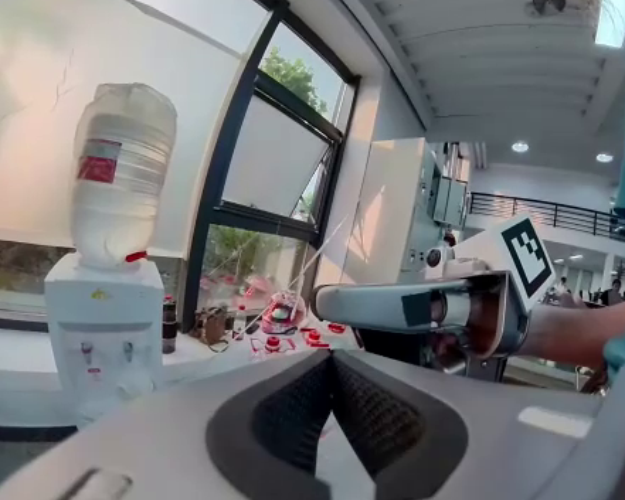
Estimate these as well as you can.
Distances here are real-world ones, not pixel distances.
**Question:** From point [286, 310], how far is point [516, 327]?
**Answer:** 132.4 centimetres

**Question:** Which one is deeper in the image, point [267, 61] or point [403, 316]?
**Answer:** Point [267, 61]

**Question:** Need to know the nearer one: point [516, 327] or point [286, 310].
**Answer:** Point [516, 327]

**Question:** I want to know how far point [268, 71] is from the camera.
**Answer:** 117.8 centimetres

**Question:** is point [156, 200] behind point [397, 387] depth-wise
(Y/N)
**Answer:** Y

**Question:** Straight-line distance, point [397, 387] to point [268, 71]?
**Answer:** 170.1 centimetres

